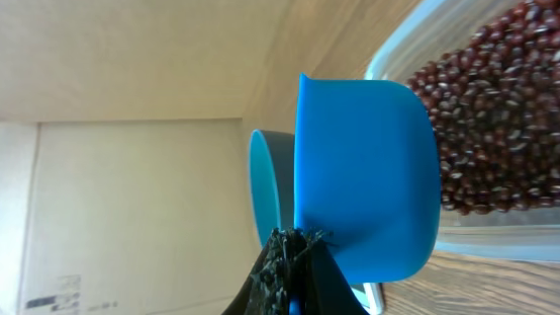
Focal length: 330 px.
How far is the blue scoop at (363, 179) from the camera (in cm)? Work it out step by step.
Actual size ≈ 4.9 cm
Endpoints: (294, 179), (439, 179)
Size in the image = 439 − 294 = 145 px
Depth = focal length × actual size / size in the image = 330 × 4.9 / 145 = 11.2 cm
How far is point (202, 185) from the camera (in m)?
1.175
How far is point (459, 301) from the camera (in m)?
0.248
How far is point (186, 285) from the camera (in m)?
1.113
